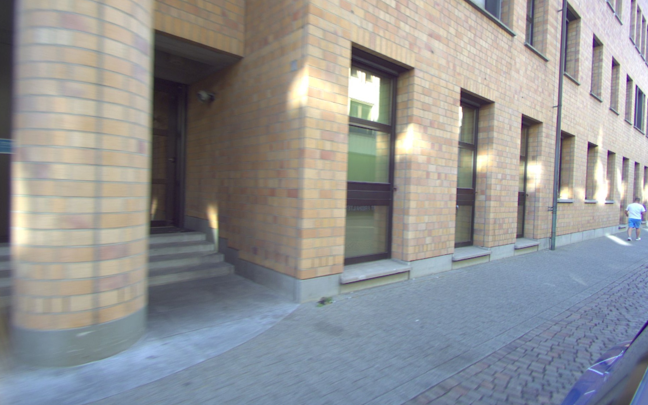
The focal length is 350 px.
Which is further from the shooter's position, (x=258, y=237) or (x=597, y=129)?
(x=597, y=129)

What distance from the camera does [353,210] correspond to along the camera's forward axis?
19.2ft

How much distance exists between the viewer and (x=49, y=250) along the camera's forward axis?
2.70m

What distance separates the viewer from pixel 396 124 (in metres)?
6.04

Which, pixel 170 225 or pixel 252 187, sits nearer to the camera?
pixel 252 187

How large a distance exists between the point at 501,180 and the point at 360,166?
430cm

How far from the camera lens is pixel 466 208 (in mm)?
8277

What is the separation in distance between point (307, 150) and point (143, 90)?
1.98 m

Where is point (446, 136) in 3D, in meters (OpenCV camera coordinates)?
(2.26, -1.17, 6.49)

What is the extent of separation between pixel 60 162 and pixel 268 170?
2.67 meters

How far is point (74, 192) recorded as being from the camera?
8.92ft

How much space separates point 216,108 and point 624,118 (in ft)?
59.8

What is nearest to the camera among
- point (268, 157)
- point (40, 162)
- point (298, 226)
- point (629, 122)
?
point (40, 162)

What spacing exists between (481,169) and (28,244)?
804 centimetres

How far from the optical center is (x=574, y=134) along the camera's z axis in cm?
1170

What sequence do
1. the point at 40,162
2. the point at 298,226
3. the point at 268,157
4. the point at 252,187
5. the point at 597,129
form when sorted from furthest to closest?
1. the point at 597,129
2. the point at 252,187
3. the point at 268,157
4. the point at 298,226
5. the point at 40,162

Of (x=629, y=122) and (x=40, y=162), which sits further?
(x=629, y=122)

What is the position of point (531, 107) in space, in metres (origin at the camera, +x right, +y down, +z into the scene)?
(5.37, -2.37, 9.09)

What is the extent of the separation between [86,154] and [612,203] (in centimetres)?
1872

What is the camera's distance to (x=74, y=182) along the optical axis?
272 cm

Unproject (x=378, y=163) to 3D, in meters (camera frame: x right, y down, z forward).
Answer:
(0.93, -0.66, 6.04)

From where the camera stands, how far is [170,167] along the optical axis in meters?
7.41

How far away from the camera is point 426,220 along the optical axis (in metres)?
6.23
